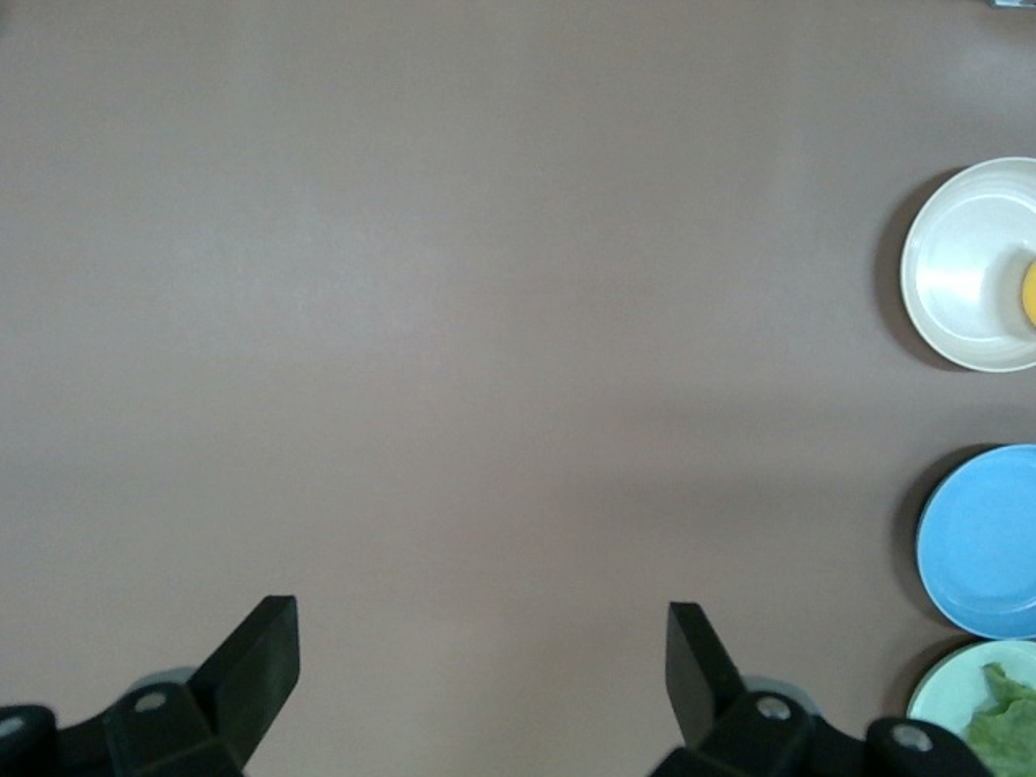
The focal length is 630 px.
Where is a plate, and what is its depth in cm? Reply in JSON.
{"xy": [968, 250], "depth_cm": 59.4}
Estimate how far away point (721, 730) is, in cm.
10.1
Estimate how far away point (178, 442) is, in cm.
61.7
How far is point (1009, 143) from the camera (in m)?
0.591
